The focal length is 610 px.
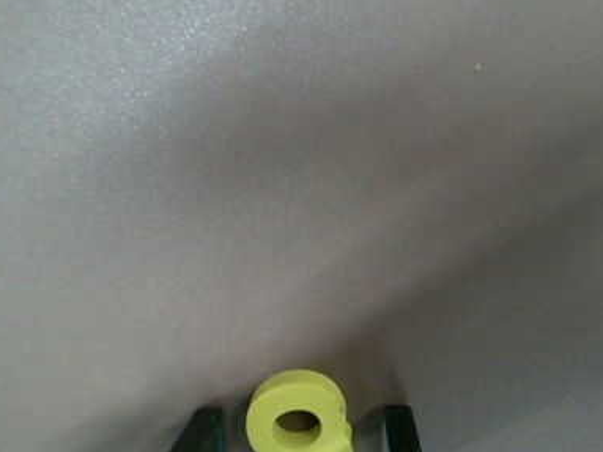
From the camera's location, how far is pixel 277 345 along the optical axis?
15.0 cm

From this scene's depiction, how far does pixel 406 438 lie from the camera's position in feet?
0.459

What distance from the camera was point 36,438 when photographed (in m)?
0.157

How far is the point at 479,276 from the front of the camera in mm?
145

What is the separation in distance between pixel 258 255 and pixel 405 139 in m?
0.044

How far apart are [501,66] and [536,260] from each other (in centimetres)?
4.7

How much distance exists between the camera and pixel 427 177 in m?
0.140

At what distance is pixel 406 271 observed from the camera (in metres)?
0.145

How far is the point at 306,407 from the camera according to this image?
0.483ft

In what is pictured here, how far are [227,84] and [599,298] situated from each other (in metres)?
0.103

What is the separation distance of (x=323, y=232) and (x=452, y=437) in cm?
6.4

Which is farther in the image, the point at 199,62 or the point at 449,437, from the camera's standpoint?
the point at 449,437

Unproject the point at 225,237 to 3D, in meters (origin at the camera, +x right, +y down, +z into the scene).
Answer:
(-0.017, 0.002, 0.144)

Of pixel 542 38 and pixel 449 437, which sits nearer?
pixel 542 38

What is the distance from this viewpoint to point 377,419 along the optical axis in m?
0.155

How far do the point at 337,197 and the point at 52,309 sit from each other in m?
0.073

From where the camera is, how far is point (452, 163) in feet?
0.455

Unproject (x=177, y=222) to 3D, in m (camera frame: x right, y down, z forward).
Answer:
(-0.029, -0.001, 0.143)

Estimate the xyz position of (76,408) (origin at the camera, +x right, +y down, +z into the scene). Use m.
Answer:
(-0.055, 0.045, 0.155)

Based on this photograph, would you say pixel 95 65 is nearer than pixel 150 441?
Yes
